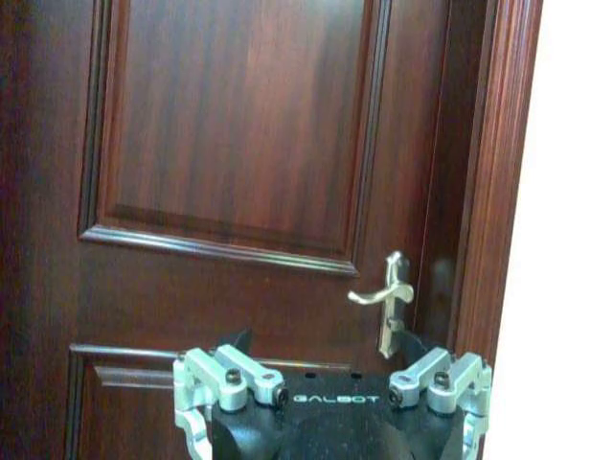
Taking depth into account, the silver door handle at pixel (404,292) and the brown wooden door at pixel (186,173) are 38 cm apart.
